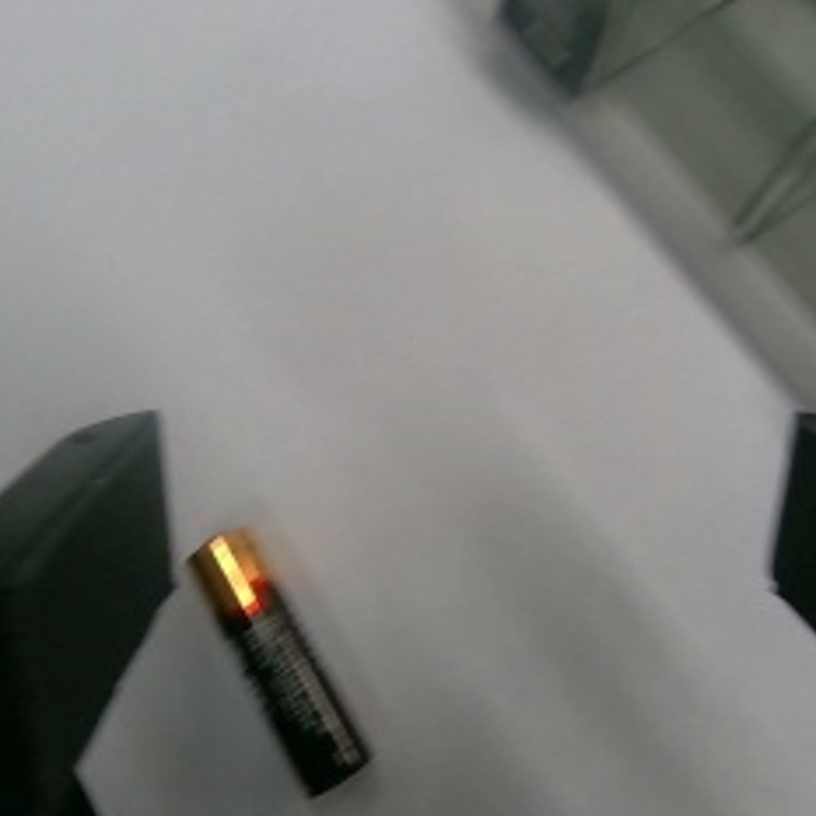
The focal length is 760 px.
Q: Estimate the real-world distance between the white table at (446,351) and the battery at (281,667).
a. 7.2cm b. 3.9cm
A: a
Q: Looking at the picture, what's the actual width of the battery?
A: 1.2cm.
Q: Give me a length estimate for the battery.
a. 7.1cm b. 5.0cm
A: b
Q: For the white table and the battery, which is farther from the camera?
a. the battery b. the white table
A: b
